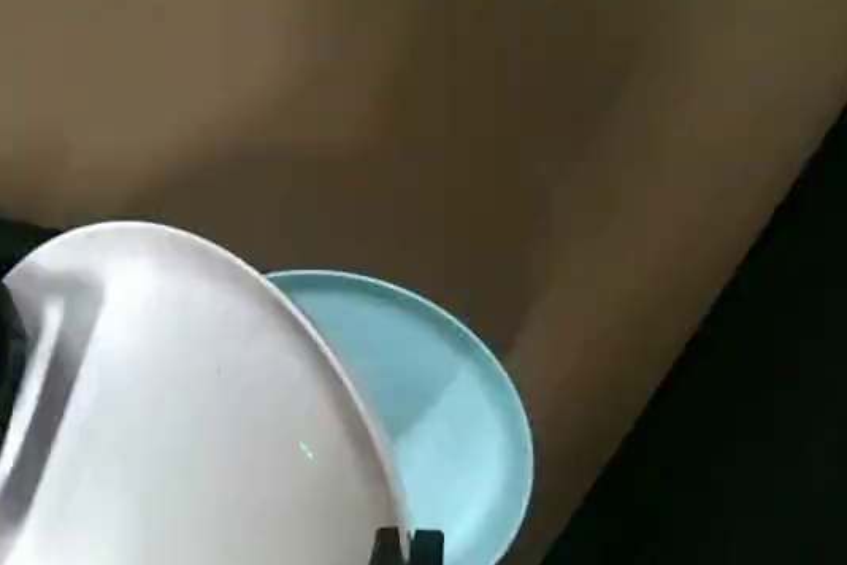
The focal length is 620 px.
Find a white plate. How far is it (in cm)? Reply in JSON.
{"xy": [195, 470], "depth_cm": 18.5}
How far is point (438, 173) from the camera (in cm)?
32.0
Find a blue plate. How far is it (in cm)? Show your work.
Pixel: (446, 402)
Edge pixels: (358, 275), (511, 541)
Size in pixels = sqrt((511 - 358)**2 + (541 - 275)**2) = 307 px
Actual size ~ 15.5 cm
Depth = focal length * actual size / size in pixels = 620 * 15.5 / 307 = 31.3 cm
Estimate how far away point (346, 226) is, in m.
0.304
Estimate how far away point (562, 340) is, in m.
0.485
